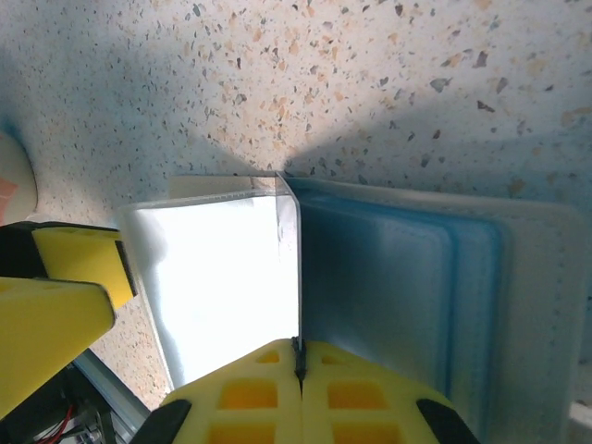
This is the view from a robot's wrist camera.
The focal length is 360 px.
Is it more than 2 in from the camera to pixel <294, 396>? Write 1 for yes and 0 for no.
1

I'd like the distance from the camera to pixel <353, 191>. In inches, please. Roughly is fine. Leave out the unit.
4

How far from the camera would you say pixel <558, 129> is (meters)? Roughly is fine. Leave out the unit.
0.07

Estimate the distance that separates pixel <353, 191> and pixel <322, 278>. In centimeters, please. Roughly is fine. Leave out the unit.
3

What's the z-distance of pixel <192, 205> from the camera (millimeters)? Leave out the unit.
156

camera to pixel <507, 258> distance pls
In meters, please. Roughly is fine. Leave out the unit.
0.09

